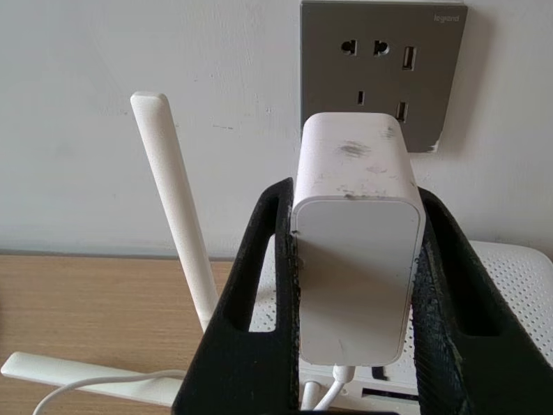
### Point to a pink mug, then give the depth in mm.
pink mug not found

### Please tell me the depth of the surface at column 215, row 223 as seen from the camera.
332 mm

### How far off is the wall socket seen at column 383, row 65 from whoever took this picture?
239 mm

